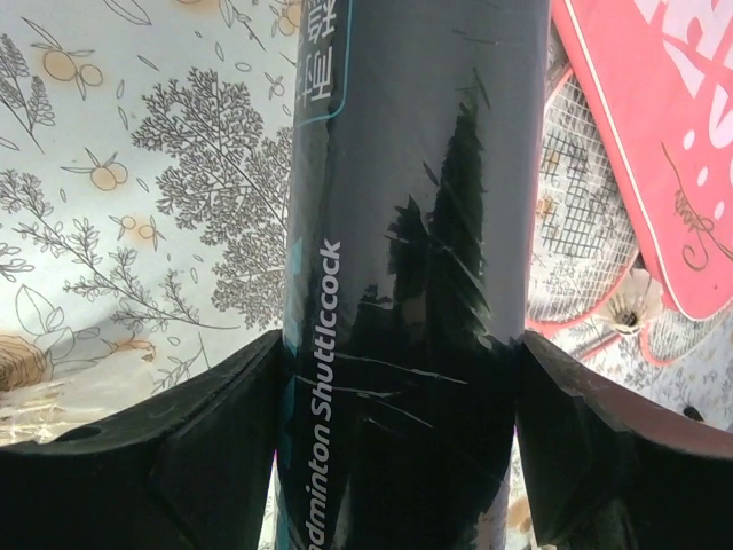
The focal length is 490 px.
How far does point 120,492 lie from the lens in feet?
0.220

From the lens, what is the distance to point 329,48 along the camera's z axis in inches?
4.50

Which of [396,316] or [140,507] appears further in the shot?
[396,316]

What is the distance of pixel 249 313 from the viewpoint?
29.5 centimetres

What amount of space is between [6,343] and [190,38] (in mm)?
164

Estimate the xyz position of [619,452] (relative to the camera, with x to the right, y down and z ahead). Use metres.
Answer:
(0.041, 0.028, 0.075)

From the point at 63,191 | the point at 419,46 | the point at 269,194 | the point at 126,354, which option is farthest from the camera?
the point at 269,194

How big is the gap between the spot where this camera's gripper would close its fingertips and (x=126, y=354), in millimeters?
168

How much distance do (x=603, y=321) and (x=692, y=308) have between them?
0.378 feet

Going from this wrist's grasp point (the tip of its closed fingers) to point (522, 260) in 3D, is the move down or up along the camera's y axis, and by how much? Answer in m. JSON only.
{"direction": "up", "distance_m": 0.024}

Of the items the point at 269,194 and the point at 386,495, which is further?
the point at 269,194

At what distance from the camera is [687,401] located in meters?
0.681

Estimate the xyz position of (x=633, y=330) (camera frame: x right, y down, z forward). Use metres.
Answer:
(0.274, 0.057, 0.479)

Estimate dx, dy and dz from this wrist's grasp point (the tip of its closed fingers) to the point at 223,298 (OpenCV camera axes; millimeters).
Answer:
(-91, -7, 136)

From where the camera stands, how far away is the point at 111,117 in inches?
9.03

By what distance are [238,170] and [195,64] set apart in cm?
5.2

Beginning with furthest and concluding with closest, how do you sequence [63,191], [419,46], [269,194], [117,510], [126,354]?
[269,194] > [126,354] > [63,191] > [419,46] > [117,510]

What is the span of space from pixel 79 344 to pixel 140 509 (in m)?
0.215

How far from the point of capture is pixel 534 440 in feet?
0.400

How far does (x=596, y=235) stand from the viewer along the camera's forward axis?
16.72 inches

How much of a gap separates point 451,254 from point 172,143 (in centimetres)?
18.3

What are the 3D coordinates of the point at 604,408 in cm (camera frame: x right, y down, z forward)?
(4.3, 2.4, 8.5)

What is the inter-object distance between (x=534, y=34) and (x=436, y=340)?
78 mm

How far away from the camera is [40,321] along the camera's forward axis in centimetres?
24.5

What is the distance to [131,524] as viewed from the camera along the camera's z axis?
2.75 inches

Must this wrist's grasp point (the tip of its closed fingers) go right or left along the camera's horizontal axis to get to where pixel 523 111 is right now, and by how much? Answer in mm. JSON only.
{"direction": "right", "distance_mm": 26}

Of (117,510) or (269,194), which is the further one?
(269,194)
